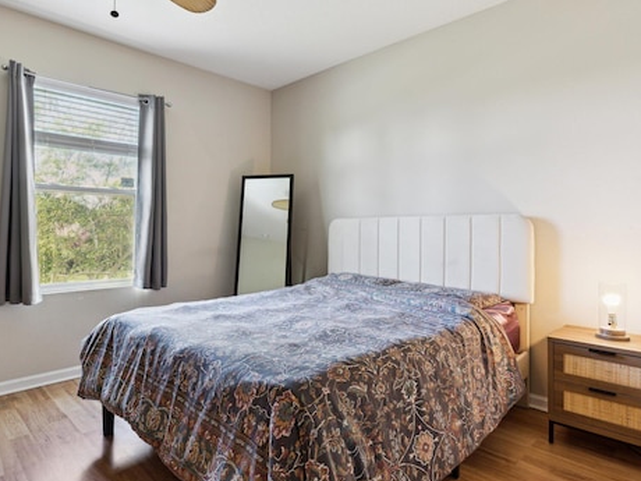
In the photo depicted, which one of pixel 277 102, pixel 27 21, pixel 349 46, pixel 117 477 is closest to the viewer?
pixel 117 477

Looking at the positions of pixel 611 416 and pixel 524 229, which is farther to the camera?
pixel 524 229

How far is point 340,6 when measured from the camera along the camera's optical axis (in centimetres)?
279

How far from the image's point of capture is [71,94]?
2959mm

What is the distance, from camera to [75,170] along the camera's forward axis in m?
3.03

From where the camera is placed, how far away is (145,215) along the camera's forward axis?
3316 mm

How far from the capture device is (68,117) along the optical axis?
117 inches

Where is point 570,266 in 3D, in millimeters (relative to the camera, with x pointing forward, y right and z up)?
(2701, 1546, -161)

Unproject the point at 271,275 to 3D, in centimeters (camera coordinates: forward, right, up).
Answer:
(392, -51, -34)

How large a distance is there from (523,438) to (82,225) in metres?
3.44

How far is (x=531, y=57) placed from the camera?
2820 millimetres

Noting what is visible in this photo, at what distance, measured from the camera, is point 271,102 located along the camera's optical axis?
179 inches

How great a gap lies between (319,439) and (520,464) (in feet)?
4.77

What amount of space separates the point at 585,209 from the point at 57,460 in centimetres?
331

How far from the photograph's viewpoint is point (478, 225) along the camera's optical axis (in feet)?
9.47

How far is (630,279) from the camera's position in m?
2.52

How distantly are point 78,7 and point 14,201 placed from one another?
1471mm

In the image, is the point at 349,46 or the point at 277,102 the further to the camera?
the point at 277,102

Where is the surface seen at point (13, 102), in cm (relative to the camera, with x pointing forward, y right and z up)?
(252, -217, 98)

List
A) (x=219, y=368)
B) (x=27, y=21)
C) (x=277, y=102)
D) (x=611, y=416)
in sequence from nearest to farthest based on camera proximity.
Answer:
(x=219, y=368)
(x=611, y=416)
(x=27, y=21)
(x=277, y=102)

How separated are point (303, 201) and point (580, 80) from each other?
96.9 inches

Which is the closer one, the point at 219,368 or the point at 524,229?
the point at 219,368

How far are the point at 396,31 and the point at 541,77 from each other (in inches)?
44.6
